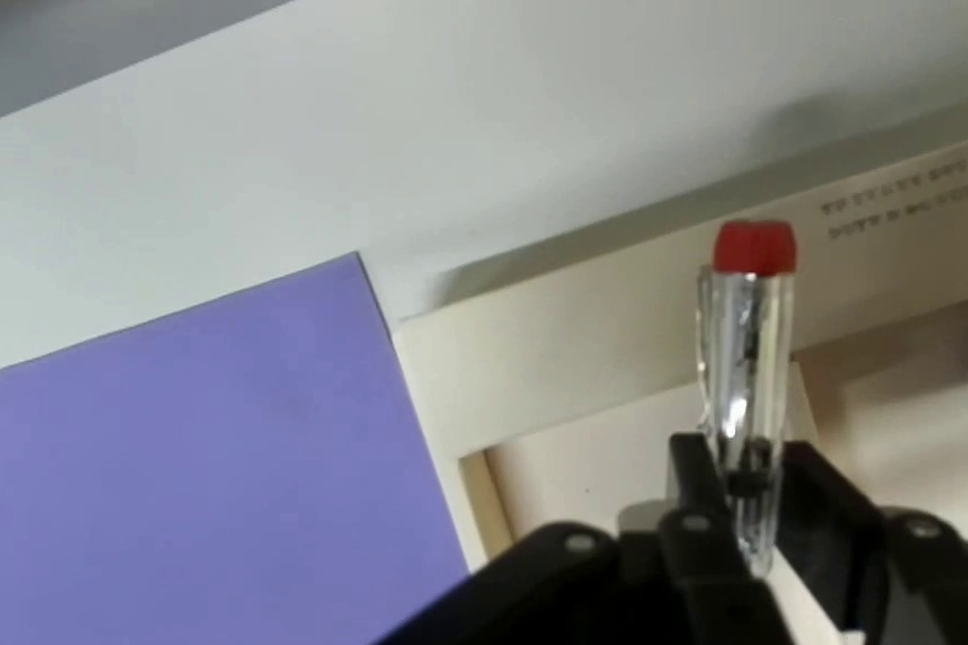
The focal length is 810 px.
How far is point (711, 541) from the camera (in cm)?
12.3
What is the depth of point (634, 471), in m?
0.226
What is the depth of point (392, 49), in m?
0.212
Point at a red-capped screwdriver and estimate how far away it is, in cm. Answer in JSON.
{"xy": [750, 363], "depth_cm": 15.5}
